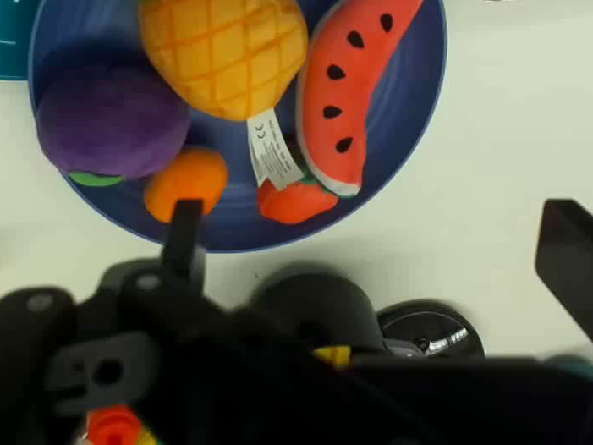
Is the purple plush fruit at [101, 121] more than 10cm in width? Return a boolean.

false

